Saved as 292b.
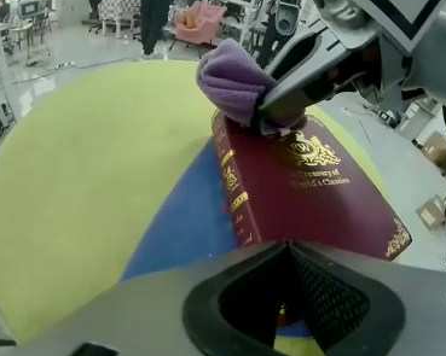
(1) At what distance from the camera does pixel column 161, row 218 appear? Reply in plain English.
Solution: It's about 6.3 inches away.
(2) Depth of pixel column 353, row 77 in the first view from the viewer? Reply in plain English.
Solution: Somewhere near 4.5 inches.
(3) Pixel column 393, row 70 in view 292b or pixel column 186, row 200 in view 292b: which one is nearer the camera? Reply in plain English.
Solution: Pixel column 393, row 70 in view 292b is the nearer one.
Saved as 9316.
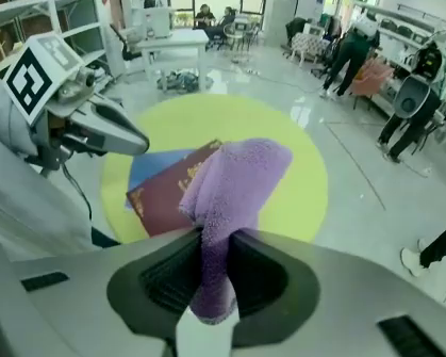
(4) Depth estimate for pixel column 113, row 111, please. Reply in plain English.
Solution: Around 7.3 inches.
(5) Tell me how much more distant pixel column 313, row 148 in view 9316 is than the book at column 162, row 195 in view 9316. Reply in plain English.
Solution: by 6.7 inches
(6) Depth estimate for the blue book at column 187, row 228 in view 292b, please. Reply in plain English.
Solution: Depth: 6.2 inches.
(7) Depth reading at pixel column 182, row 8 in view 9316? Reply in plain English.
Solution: That's 128.4 inches.
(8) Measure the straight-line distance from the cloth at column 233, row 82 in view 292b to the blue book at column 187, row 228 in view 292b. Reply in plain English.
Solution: My estimate is 5.4 inches.
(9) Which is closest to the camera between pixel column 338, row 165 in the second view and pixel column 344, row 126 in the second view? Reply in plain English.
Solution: Closer: pixel column 338, row 165 in the second view
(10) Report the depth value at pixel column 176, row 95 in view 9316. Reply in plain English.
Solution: Depth: 79.1 inches.
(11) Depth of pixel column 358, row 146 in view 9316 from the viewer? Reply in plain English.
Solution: Pixel column 358, row 146 in view 9316 sits about 66.7 inches away.
